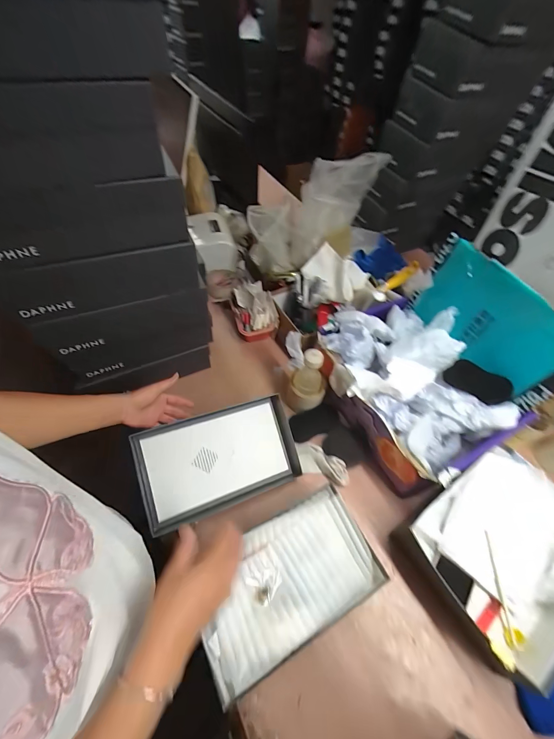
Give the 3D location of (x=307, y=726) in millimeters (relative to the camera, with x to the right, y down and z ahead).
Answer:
(46, 545, 455)

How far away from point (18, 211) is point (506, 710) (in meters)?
0.996

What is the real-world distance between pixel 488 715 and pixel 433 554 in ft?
0.709

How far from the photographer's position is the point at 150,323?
1.889ft

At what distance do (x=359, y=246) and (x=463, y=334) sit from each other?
0.440m

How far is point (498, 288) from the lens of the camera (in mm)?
602

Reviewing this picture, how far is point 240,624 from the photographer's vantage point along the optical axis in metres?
0.444

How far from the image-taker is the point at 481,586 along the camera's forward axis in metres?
0.550

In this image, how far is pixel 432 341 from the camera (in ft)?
2.071

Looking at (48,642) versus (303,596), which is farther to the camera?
(303,596)

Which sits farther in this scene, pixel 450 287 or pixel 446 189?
pixel 446 189

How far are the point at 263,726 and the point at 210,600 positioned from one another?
285 millimetres

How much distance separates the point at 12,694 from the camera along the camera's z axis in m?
0.181

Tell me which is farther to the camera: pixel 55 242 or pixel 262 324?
pixel 262 324

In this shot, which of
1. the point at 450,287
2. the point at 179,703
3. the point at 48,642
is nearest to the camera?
the point at 48,642

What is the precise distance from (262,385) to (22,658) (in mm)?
673

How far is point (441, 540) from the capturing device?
57.5cm

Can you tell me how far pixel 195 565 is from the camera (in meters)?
0.362

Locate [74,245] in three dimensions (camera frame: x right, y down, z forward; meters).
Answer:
(-0.281, -0.171, 0.413)

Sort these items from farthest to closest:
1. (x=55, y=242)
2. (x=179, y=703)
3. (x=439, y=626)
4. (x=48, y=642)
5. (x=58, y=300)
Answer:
(x=179, y=703) → (x=439, y=626) → (x=58, y=300) → (x=55, y=242) → (x=48, y=642)

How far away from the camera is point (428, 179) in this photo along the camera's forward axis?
35.14 inches

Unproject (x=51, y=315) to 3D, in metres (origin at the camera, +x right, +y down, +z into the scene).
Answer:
(-0.361, -0.087, 0.477)

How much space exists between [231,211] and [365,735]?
1.286 metres
